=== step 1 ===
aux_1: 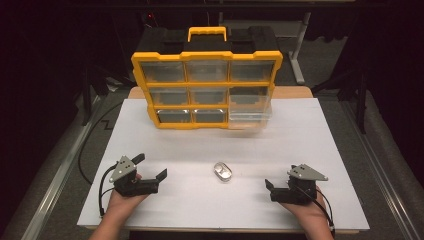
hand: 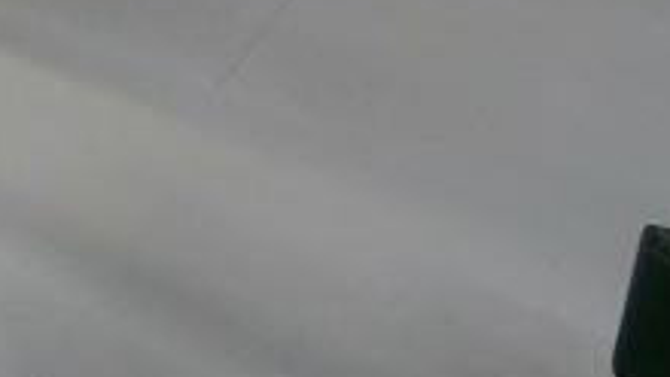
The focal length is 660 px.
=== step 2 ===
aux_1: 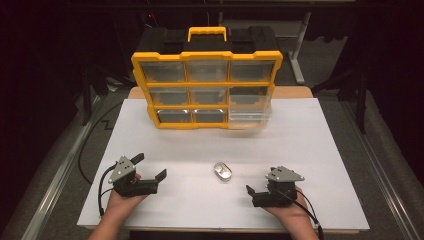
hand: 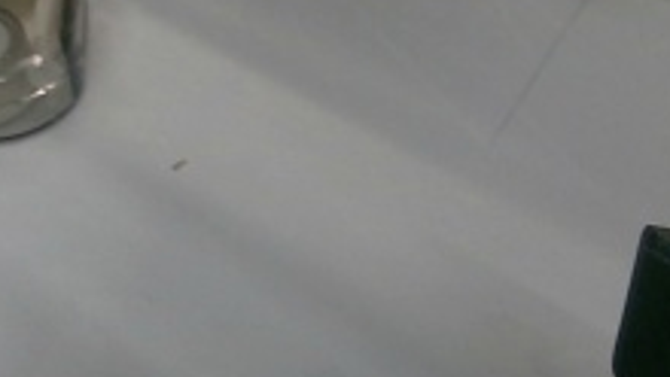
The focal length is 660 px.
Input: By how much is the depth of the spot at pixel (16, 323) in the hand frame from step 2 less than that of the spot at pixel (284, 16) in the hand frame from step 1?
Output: 8.3cm
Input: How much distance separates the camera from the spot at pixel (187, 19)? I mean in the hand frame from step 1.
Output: 19.3cm
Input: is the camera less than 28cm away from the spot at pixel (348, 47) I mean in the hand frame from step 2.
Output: yep
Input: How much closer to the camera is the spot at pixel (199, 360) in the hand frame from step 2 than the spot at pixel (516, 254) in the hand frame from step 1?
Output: 3.5cm
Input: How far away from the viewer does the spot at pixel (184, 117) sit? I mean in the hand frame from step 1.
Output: 16.7cm
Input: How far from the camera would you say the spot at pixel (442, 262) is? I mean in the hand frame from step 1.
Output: 15.0cm
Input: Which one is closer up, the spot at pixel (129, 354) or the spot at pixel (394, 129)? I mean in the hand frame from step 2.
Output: the spot at pixel (129, 354)
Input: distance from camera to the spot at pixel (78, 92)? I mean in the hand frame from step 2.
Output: 15.7cm
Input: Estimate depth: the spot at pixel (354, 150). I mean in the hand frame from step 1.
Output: 16.8cm
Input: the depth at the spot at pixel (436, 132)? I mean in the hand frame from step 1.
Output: 17.7cm
